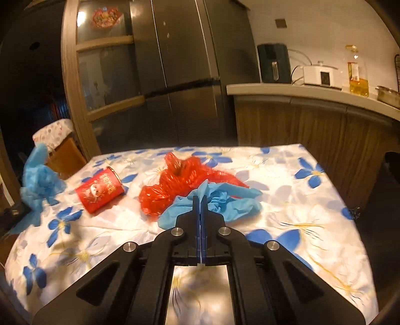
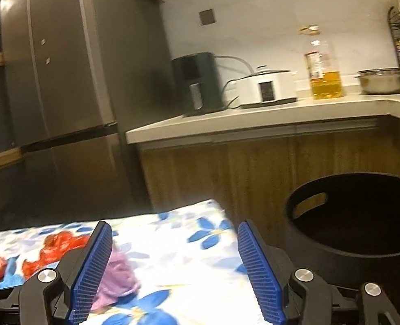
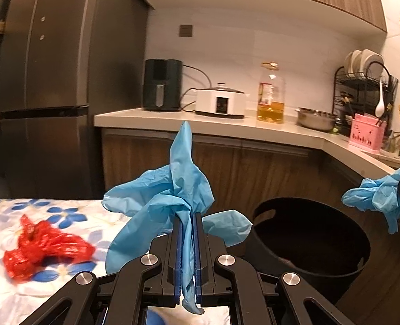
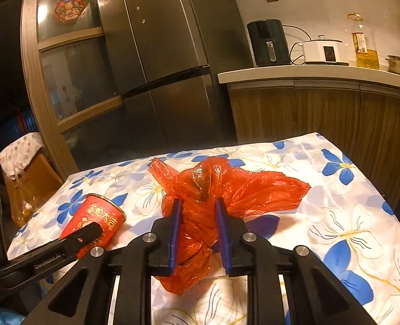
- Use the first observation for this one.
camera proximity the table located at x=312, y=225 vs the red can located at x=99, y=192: table
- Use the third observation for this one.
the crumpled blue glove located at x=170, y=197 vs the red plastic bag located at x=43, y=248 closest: crumpled blue glove
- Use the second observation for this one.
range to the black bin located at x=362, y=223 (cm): 35.4
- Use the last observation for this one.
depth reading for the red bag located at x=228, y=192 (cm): 13.1
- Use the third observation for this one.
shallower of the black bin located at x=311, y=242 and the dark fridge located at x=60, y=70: black bin
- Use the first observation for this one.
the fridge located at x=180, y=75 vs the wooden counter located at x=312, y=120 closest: wooden counter
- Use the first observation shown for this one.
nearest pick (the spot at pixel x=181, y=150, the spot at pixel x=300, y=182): spot at pixel x=300, y=182
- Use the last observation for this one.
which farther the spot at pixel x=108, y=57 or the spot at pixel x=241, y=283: spot at pixel x=108, y=57
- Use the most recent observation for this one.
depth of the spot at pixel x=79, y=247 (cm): 13.1
